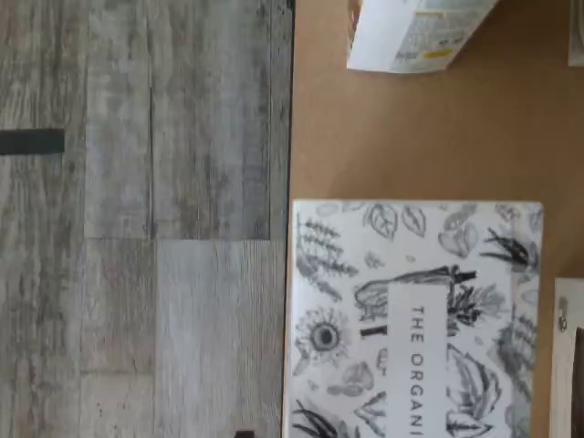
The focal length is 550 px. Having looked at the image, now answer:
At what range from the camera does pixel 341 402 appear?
0.137m

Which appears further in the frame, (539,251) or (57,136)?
(57,136)

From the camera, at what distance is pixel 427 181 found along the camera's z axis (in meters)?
0.322

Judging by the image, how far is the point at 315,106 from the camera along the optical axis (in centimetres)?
32.5

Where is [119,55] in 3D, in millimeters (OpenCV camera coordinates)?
(-131, -127, 404)

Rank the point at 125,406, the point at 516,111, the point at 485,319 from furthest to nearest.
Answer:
the point at 125,406, the point at 516,111, the point at 485,319

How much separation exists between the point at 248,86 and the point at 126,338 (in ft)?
0.664

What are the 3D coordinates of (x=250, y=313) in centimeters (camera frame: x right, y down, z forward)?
(-3.6, 6.1, 39.7)

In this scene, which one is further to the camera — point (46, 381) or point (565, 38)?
point (46, 381)

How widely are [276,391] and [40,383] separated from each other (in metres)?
0.169

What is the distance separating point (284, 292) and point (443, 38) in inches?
8.11

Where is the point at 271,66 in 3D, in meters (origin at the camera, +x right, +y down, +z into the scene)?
(-0.021, -0.118, 0.402)

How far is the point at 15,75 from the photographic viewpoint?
40.7 cm

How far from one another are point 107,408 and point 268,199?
189 millimetres

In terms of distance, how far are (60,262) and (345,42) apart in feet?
0.827

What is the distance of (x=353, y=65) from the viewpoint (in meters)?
0.317

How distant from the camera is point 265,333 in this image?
39.7cm

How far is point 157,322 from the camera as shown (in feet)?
1.304

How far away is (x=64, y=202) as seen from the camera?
402mm

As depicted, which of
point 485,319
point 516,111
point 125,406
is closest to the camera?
point 485,319

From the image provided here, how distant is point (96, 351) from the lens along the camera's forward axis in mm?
398

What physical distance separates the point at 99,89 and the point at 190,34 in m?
0.078

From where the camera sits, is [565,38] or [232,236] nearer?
[565,38]
